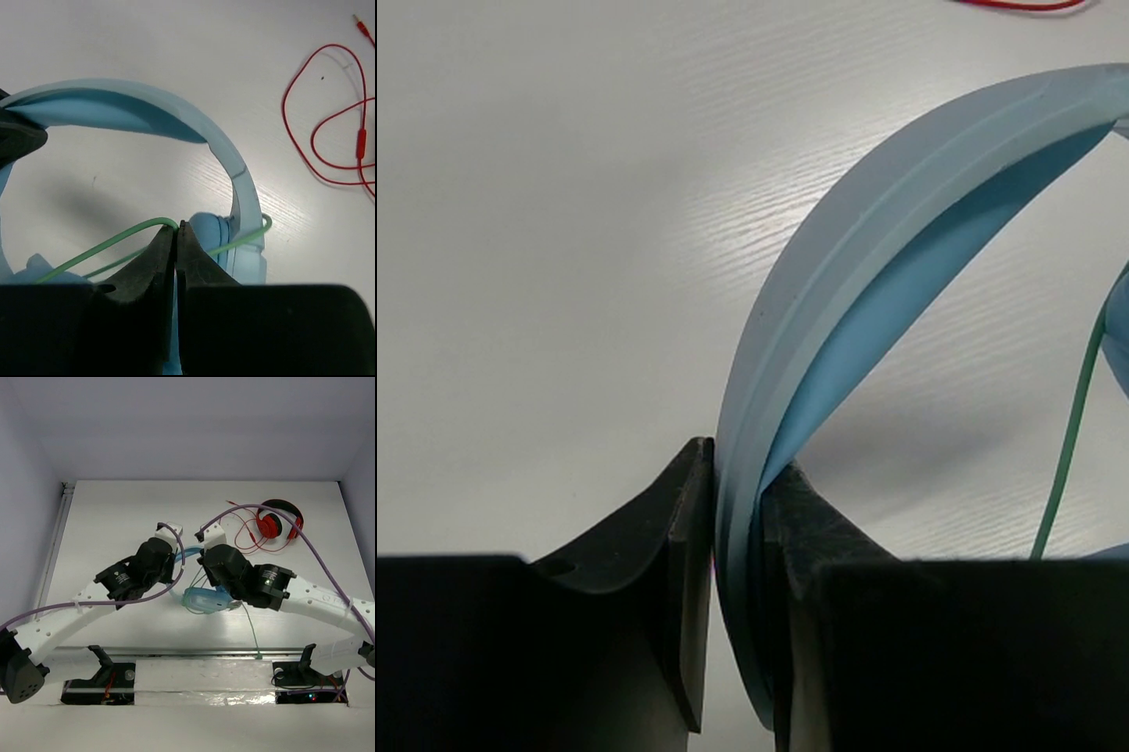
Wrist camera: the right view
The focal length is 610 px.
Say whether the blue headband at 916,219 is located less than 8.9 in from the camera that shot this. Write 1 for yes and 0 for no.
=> 1
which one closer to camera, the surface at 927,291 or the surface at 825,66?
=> The surface at 927,291.
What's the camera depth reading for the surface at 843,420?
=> Around 12.8 in.
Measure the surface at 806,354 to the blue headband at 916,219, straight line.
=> Around 1.1 in.
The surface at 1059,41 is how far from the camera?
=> Around 13.3 in.
